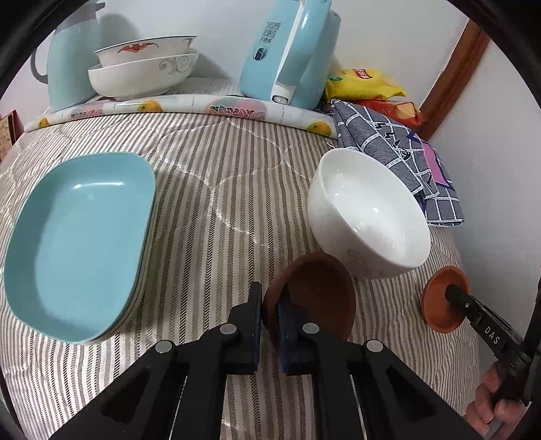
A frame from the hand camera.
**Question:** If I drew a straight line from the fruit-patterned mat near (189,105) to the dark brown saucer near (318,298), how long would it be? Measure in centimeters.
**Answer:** 26.6 centimeters

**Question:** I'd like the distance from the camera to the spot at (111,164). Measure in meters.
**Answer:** 0.125 meters

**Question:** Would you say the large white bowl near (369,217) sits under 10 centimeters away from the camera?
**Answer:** No

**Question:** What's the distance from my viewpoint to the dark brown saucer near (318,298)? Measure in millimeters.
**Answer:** 130 millimeters

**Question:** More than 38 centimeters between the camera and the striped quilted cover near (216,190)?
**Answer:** No

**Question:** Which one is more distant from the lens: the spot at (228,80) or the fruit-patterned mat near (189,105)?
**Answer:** The spot at (228,80)

